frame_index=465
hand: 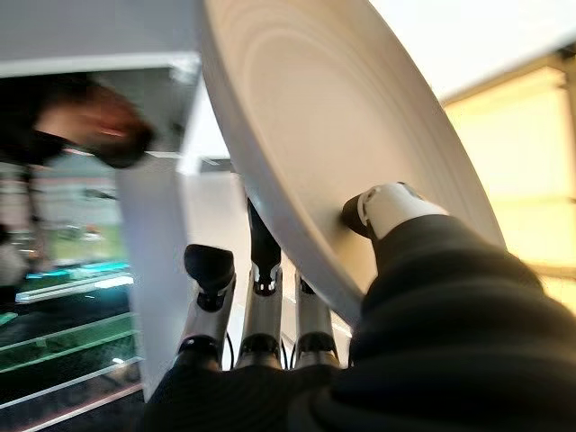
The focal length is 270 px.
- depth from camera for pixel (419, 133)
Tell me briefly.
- From the lens, pixel (419, 133) is about 19.0 cm away.
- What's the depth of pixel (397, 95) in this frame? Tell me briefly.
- Looking through the camera, pixel (397, 95) is about 18.8 cm away.
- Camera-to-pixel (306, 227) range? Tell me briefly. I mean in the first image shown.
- Along the camera's viewing axis, pixel (306, 227) is 7.3 cm out.
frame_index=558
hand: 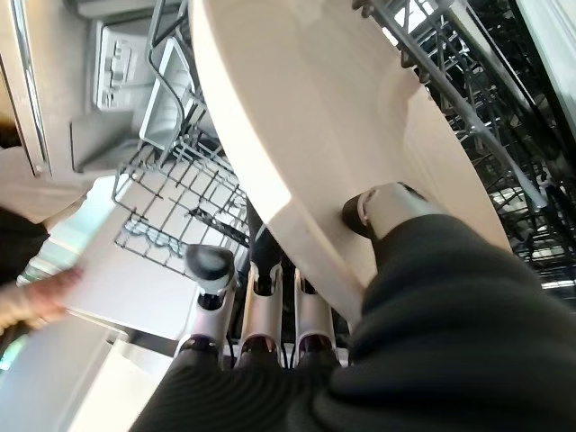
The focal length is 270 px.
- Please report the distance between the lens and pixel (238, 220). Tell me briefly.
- By my estimate, pixel (238, 220) is 46.7 cm from the camera.
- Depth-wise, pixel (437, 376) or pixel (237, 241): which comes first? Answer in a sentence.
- For pixel (437, 376) versus pixel (237, 241), closer to the camera is pixel (437, 376).
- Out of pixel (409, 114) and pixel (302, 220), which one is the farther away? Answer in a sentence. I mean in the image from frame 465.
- Measured from the camera, the farther of pixel (409, 114) and pixel (302, 220) is pixel (409, 114).
